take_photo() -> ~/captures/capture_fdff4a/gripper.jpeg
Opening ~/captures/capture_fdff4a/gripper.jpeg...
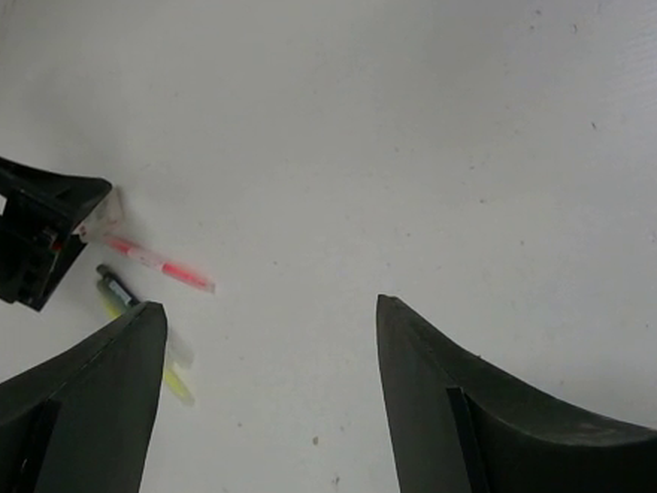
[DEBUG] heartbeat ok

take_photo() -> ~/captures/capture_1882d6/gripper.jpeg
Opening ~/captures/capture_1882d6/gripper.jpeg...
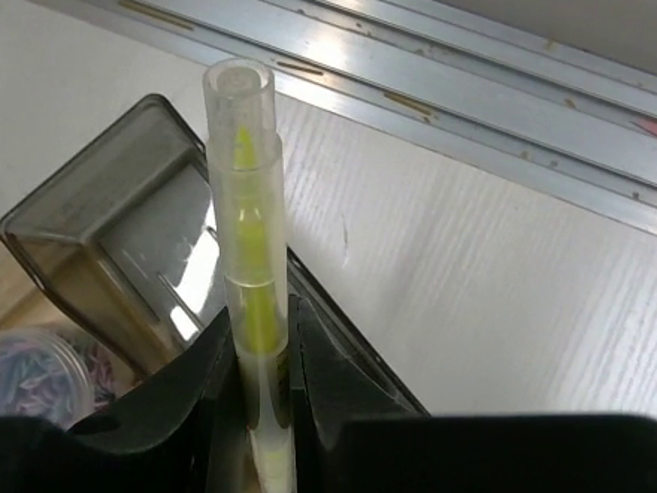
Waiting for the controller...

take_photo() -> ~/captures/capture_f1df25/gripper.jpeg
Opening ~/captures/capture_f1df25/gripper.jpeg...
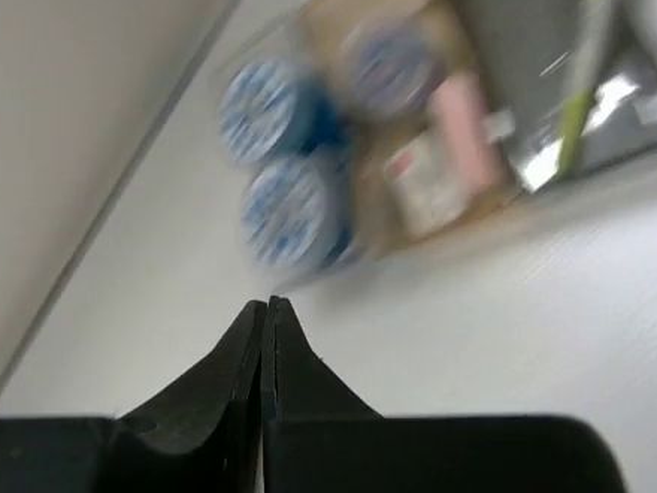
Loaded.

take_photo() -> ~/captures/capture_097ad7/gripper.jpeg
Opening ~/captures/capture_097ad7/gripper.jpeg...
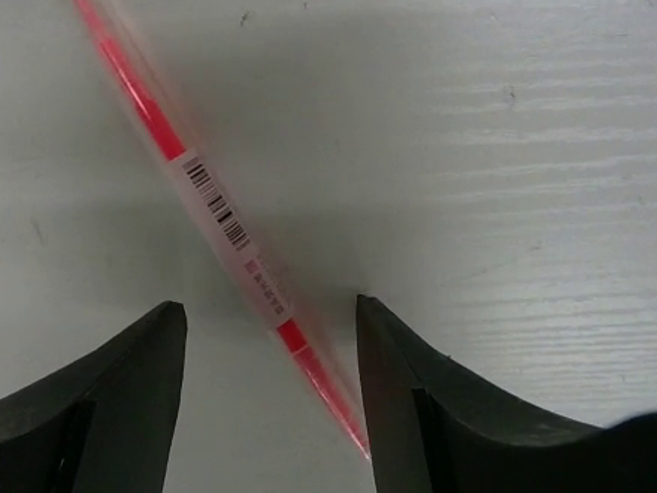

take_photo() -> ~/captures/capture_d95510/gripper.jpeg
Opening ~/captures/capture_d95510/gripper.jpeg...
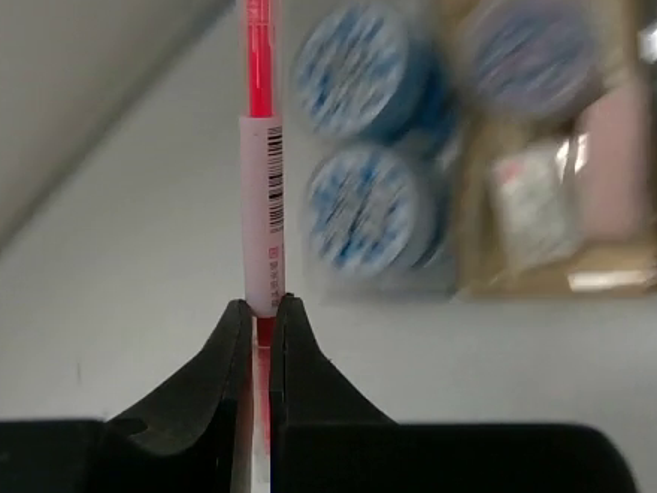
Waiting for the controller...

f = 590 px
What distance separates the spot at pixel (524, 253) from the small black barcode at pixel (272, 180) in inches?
Approx. 7.8 inches
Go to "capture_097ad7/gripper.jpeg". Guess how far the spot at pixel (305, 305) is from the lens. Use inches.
Approx. 6.1 inches
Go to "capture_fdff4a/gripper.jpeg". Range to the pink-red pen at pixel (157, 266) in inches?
Approx. 18.3 inches
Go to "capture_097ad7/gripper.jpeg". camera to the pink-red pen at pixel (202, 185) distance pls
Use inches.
Approx. 5.7 inches
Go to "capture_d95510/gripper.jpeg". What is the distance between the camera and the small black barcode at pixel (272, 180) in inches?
Approx. 4.7 inches
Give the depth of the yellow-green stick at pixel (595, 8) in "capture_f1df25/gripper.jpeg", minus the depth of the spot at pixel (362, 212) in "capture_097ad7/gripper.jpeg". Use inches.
5.2 inches
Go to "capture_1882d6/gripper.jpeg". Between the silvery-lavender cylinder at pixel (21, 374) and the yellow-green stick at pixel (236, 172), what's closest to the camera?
The yellow-green stick
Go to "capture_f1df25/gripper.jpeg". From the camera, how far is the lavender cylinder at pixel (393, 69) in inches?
Approx. 13.0 inches
